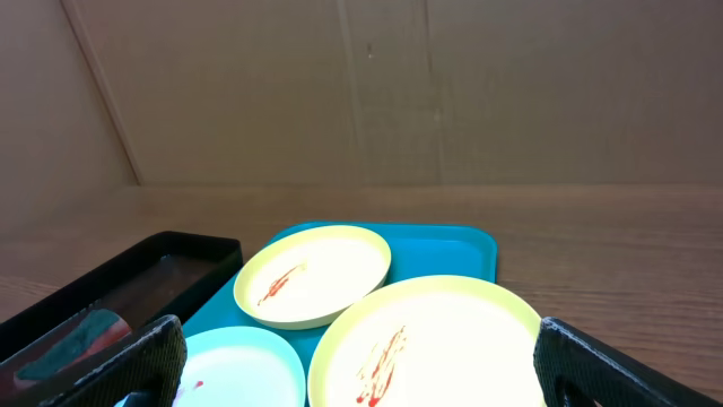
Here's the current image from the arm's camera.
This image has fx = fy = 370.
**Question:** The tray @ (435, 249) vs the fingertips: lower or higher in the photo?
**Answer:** higher

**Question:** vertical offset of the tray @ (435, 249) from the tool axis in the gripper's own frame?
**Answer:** down: 16.7 centimetres

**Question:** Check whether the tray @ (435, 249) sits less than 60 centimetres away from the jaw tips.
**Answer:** yes

